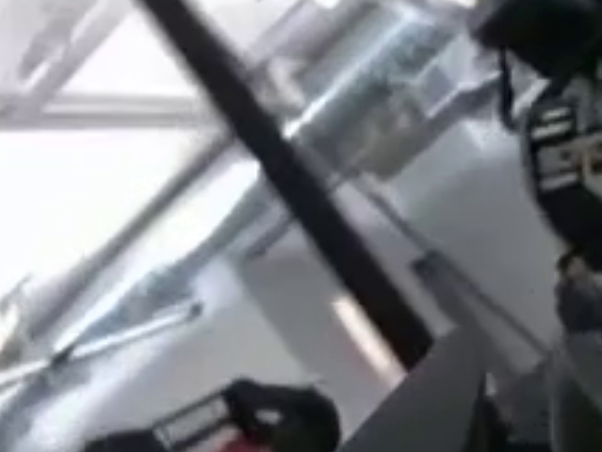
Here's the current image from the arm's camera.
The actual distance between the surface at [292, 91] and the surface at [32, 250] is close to 1.58 m.
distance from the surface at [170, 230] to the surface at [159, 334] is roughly 0.60 m
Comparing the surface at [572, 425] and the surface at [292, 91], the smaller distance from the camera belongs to the surface at [572, 425].
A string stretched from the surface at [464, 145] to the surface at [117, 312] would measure 2.12 m.
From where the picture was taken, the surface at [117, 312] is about 5.24 m away.
